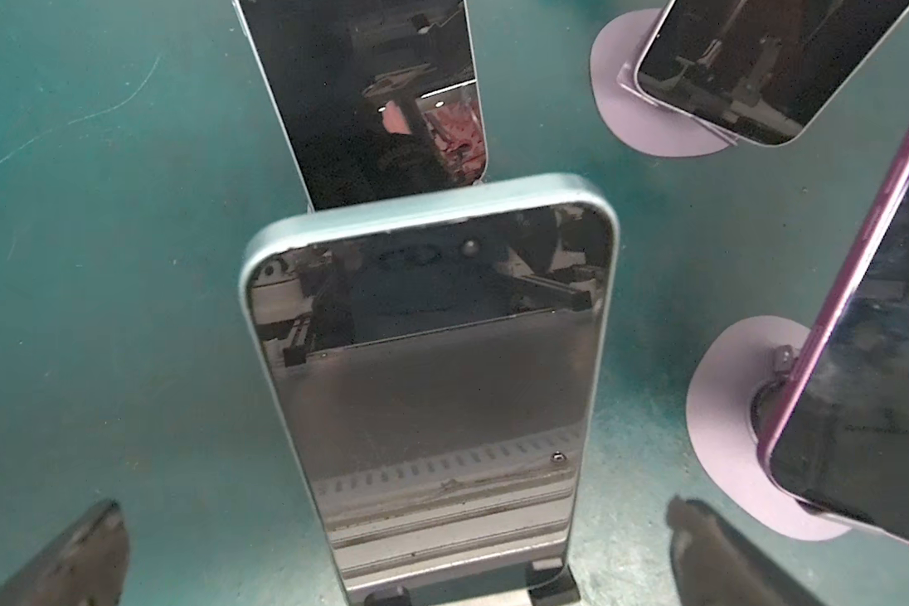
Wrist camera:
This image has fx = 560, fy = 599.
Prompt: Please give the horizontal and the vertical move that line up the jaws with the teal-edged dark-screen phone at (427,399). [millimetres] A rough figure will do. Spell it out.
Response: right: nine millimetres, up: zero millimetres

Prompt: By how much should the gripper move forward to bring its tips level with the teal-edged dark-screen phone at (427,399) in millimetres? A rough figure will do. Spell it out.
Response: thirty-one millimetres

